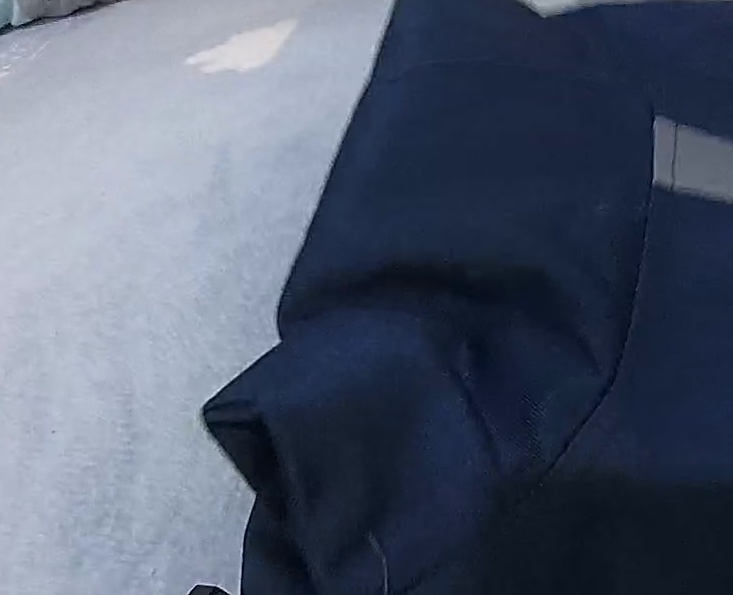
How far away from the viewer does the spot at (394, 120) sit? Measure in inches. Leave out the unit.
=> 6.6
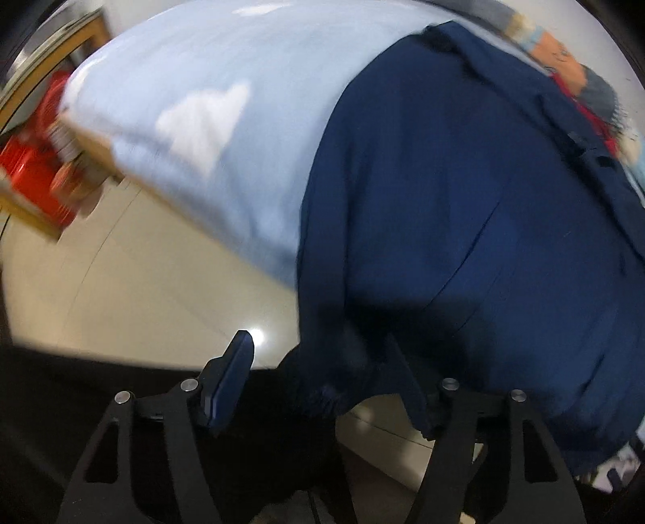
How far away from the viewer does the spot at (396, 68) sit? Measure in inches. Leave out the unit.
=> 4.4
